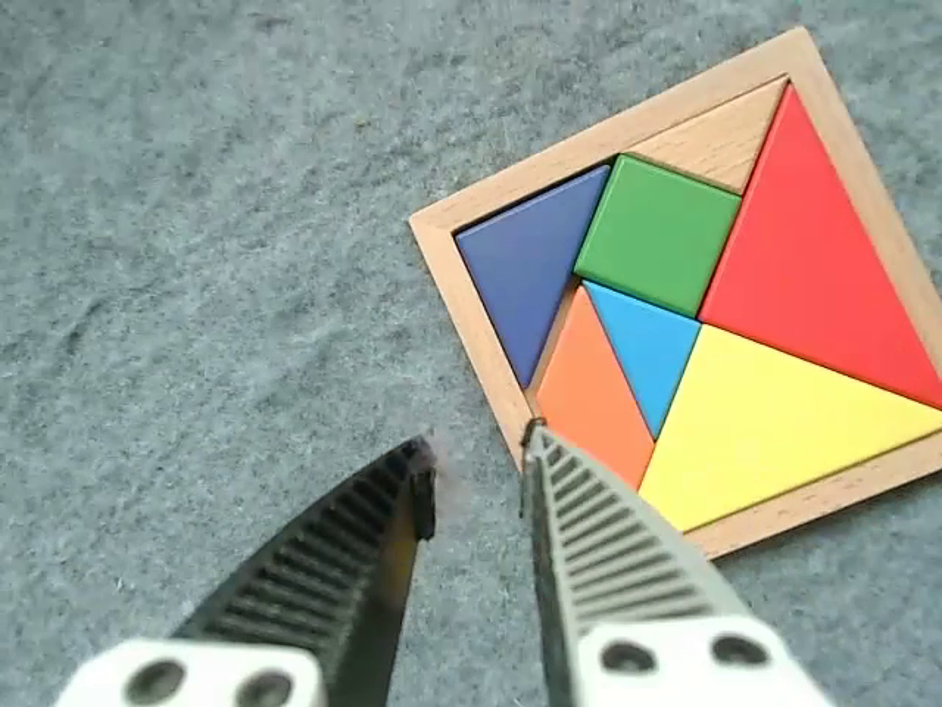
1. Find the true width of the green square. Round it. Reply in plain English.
It's about 0.03 m across.
